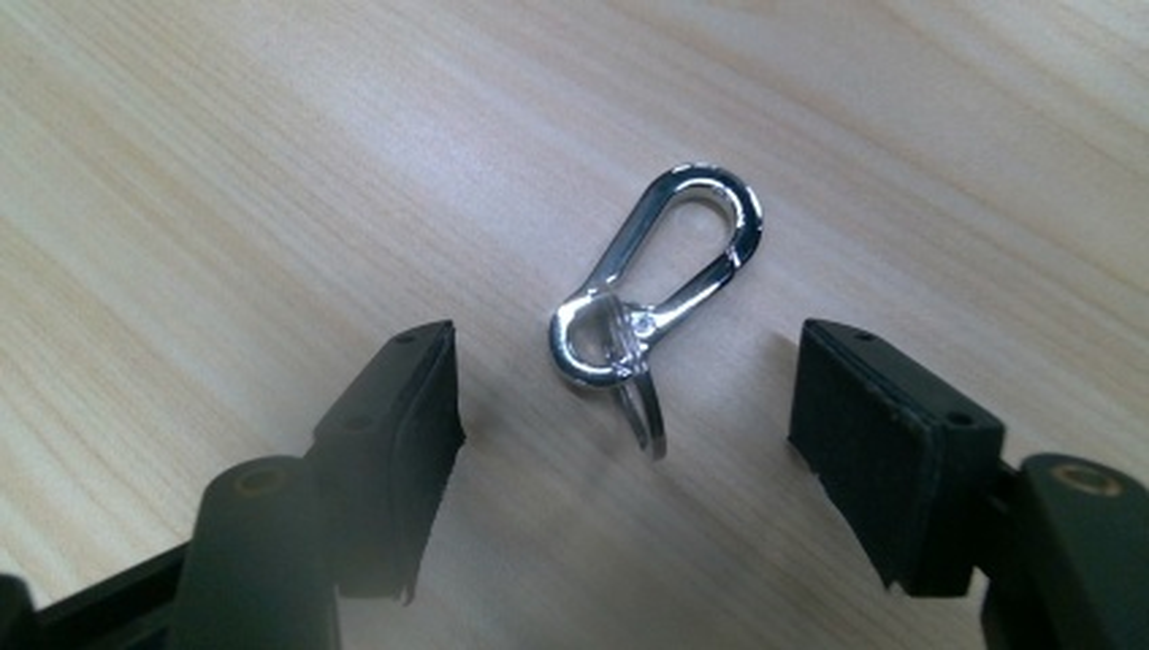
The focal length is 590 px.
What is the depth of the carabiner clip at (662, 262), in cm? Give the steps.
Physical size ≈ 4.8 cm
Endpoints: (606, 389), (706, 166)
Apparent size = √((706 − 606)² + (389 − 166)²) = 244 px
Depth = focal length × physical size / apparent size = 590 × 4.8 / 244 = 11.6 cm
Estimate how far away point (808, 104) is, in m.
0.118
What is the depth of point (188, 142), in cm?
12.4
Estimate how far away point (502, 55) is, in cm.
12.3
